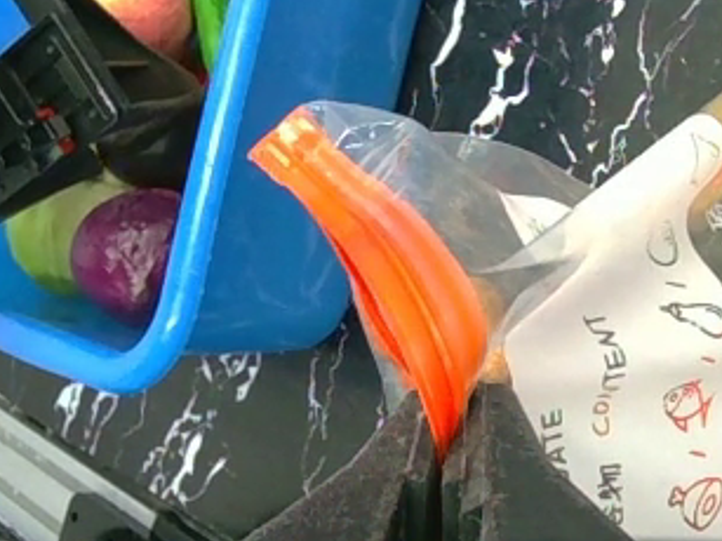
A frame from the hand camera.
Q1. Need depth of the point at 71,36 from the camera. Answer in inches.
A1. About 16.9 in from the camera.

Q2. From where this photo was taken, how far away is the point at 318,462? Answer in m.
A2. Depth: 0.517 m.

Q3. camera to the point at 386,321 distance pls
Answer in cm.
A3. It's roughly 13.2 cm from the lens.

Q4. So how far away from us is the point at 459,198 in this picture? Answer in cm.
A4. Close to 15.5 cm.

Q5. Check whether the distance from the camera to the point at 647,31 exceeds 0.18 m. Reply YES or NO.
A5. YES.

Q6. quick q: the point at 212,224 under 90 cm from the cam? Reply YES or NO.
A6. YES.

